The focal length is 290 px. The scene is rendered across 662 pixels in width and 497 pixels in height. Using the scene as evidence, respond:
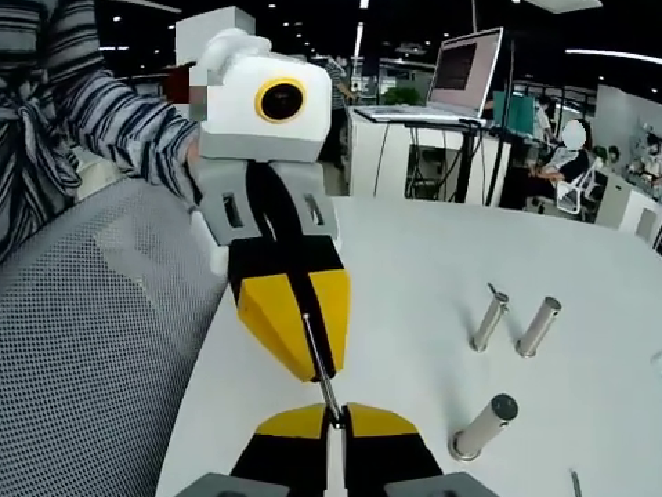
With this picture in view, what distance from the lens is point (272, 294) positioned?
0.378ft

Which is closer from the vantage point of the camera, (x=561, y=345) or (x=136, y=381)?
(x=136, y=381)

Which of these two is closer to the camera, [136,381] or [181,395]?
[136,381]

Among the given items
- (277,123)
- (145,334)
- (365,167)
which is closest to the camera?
(277,123)

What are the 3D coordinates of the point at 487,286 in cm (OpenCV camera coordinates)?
(19.8, 4.4, 33.0)

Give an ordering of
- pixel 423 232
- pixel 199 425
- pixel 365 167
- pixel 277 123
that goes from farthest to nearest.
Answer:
pixel 365 167 > pixel 423 232 > pixel 199 425 > pixel 277 123

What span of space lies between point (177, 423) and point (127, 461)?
0.195 ft

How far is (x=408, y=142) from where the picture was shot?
1.87m

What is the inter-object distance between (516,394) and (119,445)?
0.33 metres

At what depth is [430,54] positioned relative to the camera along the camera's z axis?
12.028 feet

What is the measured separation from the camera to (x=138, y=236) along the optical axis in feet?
0.81

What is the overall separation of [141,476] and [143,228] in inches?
9.24

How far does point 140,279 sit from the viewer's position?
0.23 m

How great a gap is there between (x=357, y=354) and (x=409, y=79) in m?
4.72

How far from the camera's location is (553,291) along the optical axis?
32.0cm

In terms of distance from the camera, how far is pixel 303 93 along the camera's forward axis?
0.14 m

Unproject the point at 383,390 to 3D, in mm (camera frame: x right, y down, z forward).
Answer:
(43, 112, 210)

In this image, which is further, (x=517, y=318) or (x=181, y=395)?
(x=517, y=318)

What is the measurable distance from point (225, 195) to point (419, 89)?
449.9 centimetres

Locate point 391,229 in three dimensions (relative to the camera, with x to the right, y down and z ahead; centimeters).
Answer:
(9.4, -3.0, 44.7)

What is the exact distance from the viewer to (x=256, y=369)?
22.4 cm

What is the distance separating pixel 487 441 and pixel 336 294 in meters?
0.14

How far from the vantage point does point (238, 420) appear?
18.1 cm
